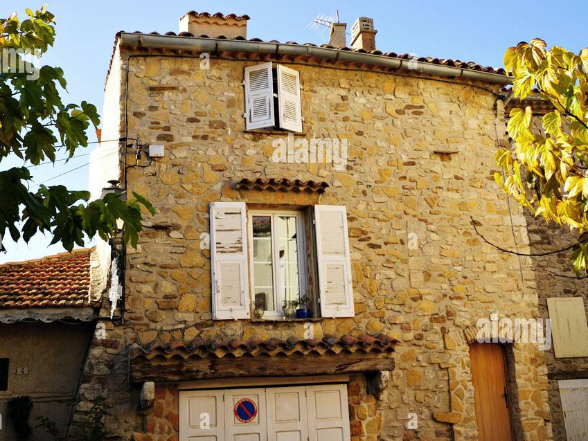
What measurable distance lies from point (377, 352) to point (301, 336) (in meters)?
0.99

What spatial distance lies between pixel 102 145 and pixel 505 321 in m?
6.62

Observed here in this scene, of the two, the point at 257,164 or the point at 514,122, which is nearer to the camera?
the point at 514,122

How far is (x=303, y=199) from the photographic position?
9489 mm

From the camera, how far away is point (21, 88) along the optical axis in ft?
14.1

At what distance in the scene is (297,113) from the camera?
388 inches

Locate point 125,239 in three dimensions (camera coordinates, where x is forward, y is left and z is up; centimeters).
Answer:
(511, 124, -14)

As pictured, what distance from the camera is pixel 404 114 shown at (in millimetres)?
10408

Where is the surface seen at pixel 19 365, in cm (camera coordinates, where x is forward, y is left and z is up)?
(850, 332, -176)

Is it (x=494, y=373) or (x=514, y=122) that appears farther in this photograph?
(x=494, y=373)

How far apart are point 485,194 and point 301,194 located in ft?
10.1

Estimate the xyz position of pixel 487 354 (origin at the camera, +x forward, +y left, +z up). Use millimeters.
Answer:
(10088, -2830, -1952)

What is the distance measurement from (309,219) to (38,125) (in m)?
5.52

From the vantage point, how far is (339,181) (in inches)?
386

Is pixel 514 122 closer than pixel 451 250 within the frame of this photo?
Yes

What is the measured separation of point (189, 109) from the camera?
9.45m

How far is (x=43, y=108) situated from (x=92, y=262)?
6.00m

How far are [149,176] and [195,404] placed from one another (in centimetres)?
295

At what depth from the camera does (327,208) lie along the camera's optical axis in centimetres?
951

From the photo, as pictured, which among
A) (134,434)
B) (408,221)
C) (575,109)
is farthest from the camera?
(408,221)

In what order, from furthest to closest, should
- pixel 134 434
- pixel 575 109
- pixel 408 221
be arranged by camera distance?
pixel 408 221 > pixel 134 434 > pixel 575 109

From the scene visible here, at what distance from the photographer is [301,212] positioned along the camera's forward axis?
9.70 m

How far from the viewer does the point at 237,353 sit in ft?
27.0
